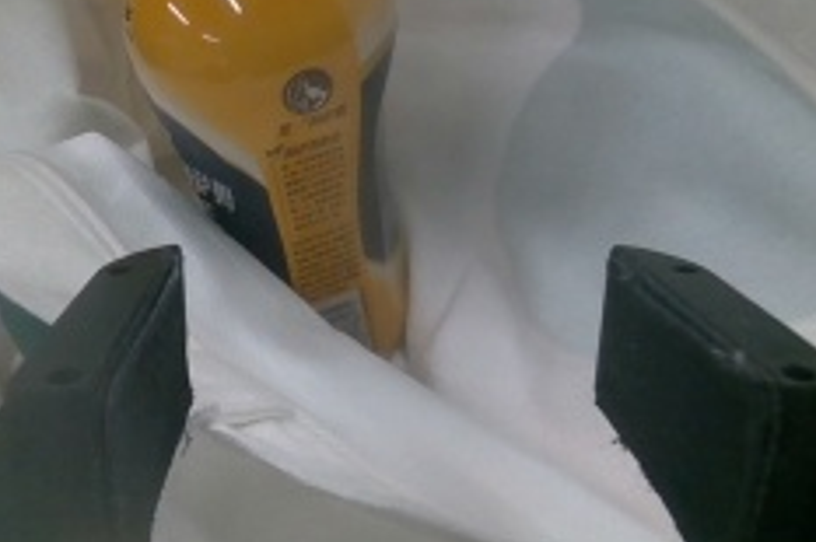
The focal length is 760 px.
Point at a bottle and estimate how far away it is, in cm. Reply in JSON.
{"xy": [260, 22], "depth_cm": 14.7}
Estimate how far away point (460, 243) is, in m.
0.240
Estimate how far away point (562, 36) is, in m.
0.222
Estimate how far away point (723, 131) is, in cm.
20.7
